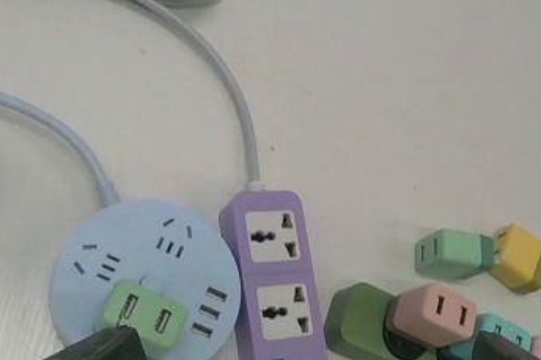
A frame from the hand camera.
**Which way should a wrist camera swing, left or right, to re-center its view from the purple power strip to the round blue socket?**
Left.

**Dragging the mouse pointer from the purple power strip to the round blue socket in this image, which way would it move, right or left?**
Left.

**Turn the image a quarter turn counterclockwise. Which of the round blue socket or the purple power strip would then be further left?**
The round blue socket.

